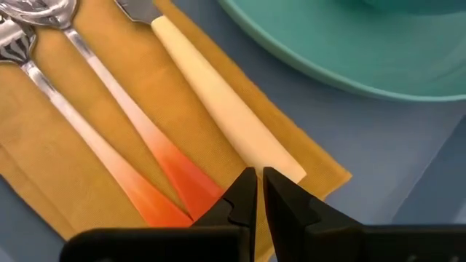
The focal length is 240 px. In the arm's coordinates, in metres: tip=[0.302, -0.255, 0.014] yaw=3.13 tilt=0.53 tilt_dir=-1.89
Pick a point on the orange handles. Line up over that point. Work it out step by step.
Orange handles: at (182, 173)
Spot straight below the gripper: (252, 174)
Offset right in the image ≈ -0.035 m
Offset up in the image ≈ 0.001 m
Image right, in the arm's axes = (cos(yaw), sin(yaw)) = (cos(3.13), sin(3.13)) = (-1.000, 0.012)
Image up, in the arm's axes = (-sin(yaw), cos(yaw)) = (-0.012, -1.000)
Move = offset right * image right + offset up * image up = -0.035 * (-1.000, 0.012) + 0.001 * (-0.012, -1.000) = (0.035, -0.001) m
Goal = tip + move = (0.302, -0.255) + (0.035, -0.001) = (0.337, -0.256) m
Distance to move = sqrt(0.035^2 + (-0.001)^2) = 0.035 m
Lined up before the move (within 0.02 m)? 0.035 >= 0.02, so no
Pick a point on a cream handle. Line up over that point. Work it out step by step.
Cream handle: at (226, 109)
Spot straight below the gripper: (252, 174)
Offset right in the image ≈ -0.013 m
Offset up in the image ≈ 0.032 m
Image right, in the arm's axes = (cos(yaw), sin(yaw)) = (cos(3.13), sin(3.13)) = (-1.000, 0.012)
Image up, in the arm's axes = (-sin(yaw), cos(yaw)) = (-0.012, -1.000)
Move = offset right * image right + offset up * image up = -0.013 * (-1.000, 0.012) + 0.032 * (-0.012, -1.000) = (0.013, -0.032) m
Goal = tip + move = (0.302, -0.255) + (0.013, -0.032) = (0.315, -0.287) m
Distance to move = sqrt(0.013^2 + (-0.032)^2) = 0.035 m
Lined up before the move (within 0.02 m)? 0.035 >= 0.02, so no
